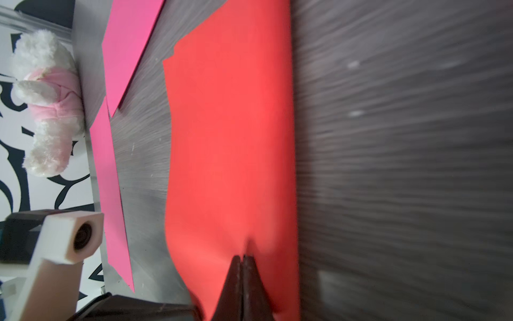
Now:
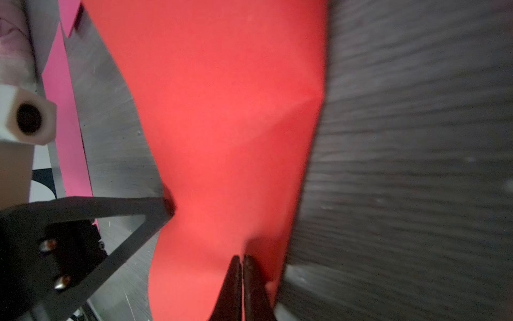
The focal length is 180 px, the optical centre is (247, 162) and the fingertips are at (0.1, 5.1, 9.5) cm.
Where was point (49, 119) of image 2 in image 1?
[97, 230]
